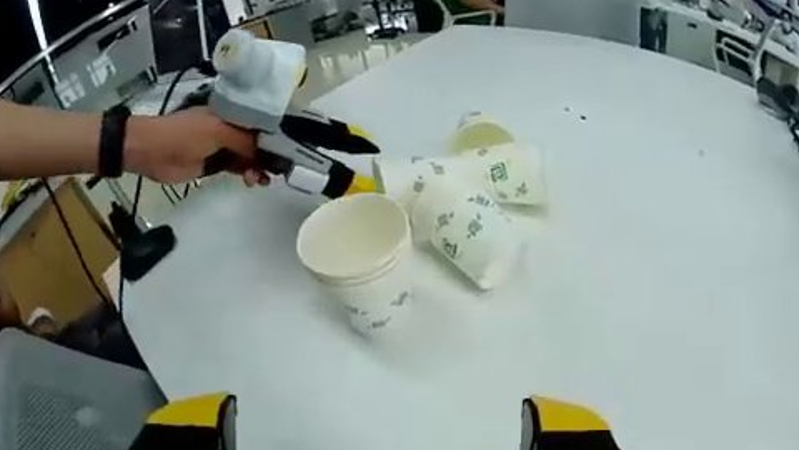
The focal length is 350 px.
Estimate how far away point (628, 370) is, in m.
0.193
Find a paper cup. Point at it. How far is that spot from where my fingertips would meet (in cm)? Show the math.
Where the fingertips would meet: pixel (404, 371), depth ≈ 12.8 cm
Paper cup: pixel (458, 219), depth ≈ 26.5 cm
Ahead = object depth − fingertip depth = 26.5 − 12.8 = 13.7 cm
Right of the fingertips ≈ 5.3 cm
Down from the fingertips ≈ -6.2 cm
Total distance = √(ahead² + right² + down²) = √(13.7² + 5.3² + (-6.2)²) = 15.9 cm
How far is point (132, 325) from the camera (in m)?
0.332
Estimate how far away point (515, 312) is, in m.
0.257
